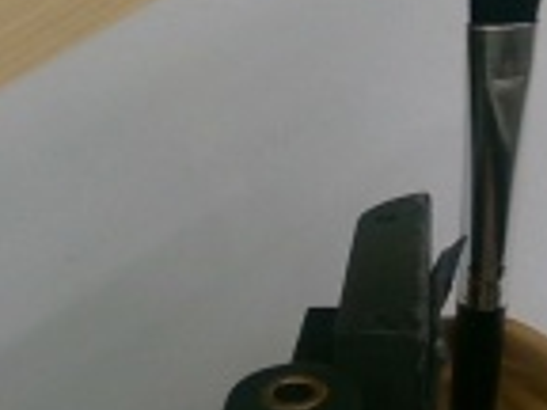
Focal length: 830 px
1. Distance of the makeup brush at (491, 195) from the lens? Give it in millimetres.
86mm
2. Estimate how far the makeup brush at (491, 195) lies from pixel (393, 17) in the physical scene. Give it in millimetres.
162mm
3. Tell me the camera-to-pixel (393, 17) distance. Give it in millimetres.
238mm
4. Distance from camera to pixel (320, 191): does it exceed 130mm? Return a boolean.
True
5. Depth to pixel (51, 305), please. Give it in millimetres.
213mm
